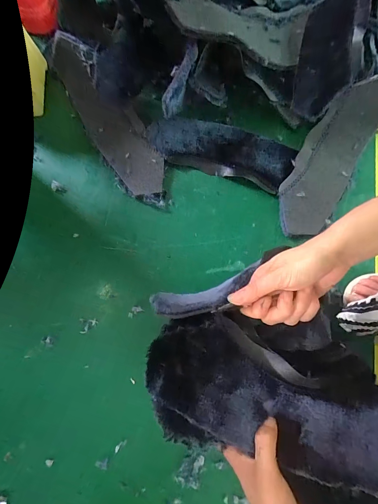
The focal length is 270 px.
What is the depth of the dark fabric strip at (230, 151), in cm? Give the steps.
Opposite edges: (146, 128), (291, 172)
Actual span ~ 28.3 cm
Span in pixels = sqrt((291 - 146)**2 + (172 - 128)**2) = 152 px
Distance = focal length * actual span / span in pixels = 270 * 28.3 / 152 = 50.3 cm
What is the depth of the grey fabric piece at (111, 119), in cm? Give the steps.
Opposite edges: (55, 33), (159, 195)
Actual span ~ 35.1 cm
Span in pixels = sqrt((159 - 55)**2 + (195 - 33)**2) = 193 px
Distance = focal length * actual span / span in pixels = 270 * 35.1 / 193 = 49.1 cm
